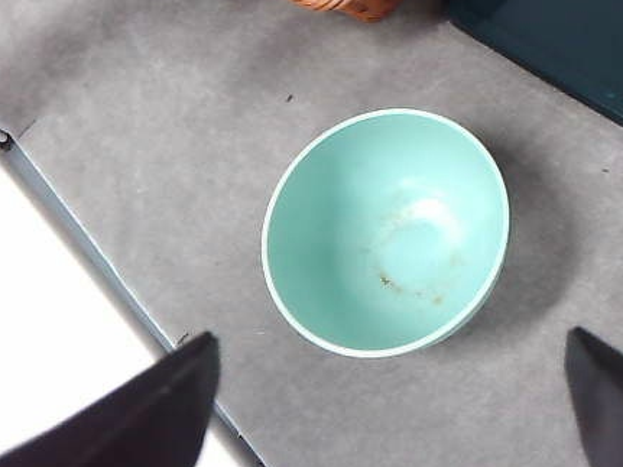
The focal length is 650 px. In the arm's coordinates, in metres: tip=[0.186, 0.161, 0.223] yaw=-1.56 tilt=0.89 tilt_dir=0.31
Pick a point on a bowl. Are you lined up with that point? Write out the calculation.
Bowl: at (385, 233)
Spot straight below the gripper: (543, 450)
Error right in the picture ≈ -0.072 m
Error up in the picture ≈ 0.111 m
Picture right, in the arm's axes = (cos(yaw), sin(yaw)) = (cos(-1.56), sin(-1.56)) = (0.011, -1.000)
Picture up, in the arm's axes = (-sin(yaw), cos(yaw)) = (1.000, 0.011)
Move = error right × picture right + error up × picture up = -0.072 × (0.011, -1.000) + 0.111 × (1.000, 0.011) = (0.110, 0.073) m
Target = tip + move = (0.186, 0.161) + (0.110, 0.073) = (0.296, 0.234) m
Length of the move = √(0.110² + 0.073²) = 0.132 m
Lined up (within 0.02 m)? 0.132 ≥ 0.02, so no
